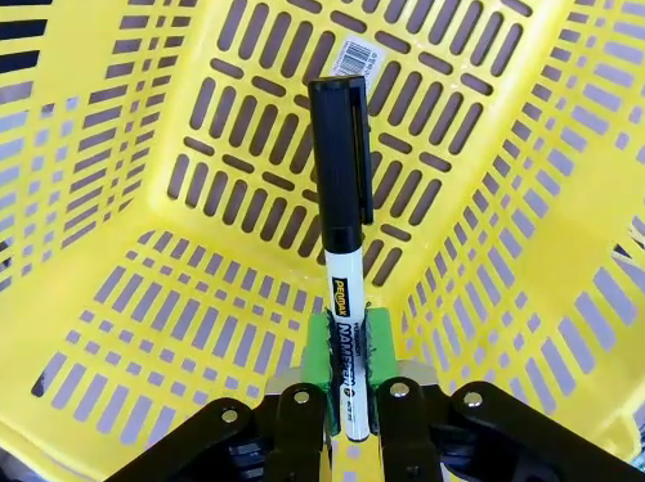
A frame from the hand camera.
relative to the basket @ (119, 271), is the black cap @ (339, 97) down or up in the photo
up

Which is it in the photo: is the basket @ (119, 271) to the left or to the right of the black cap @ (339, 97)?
left

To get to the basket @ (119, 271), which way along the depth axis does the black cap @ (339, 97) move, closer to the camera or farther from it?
farther

